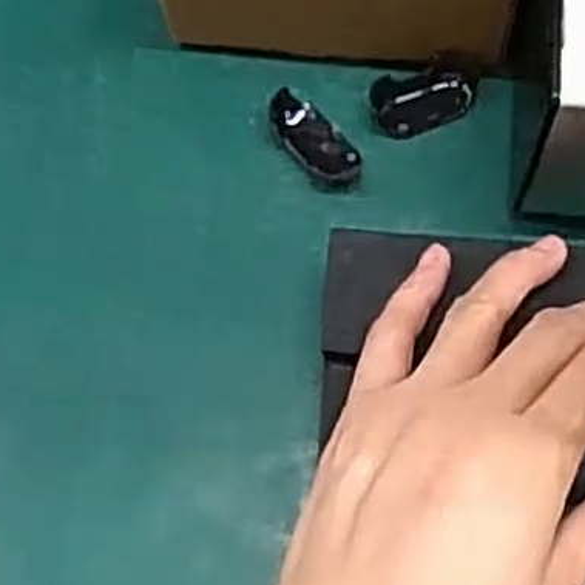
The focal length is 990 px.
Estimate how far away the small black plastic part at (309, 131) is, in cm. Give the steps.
Edges: (270, 98), (355, 183)
Physical size ≈ 4.7 cm
Size in the image = √((355 − 270)² + (183 − 98)²) = 120 px
Distance = focal length × physical size / size in the image = 990 × 4.7 / 120 = 38.8 cm
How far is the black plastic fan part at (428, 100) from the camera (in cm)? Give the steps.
Edges: (370, 109), (475, 98)
Physical size ≈ 4.2 cm
Size in the image = √((475 − 370)² + (109 − 98)²) = 106 px
Distance = focal length × physical size / size in the image = 990 × 4.2 / 106 = 39.2 cm
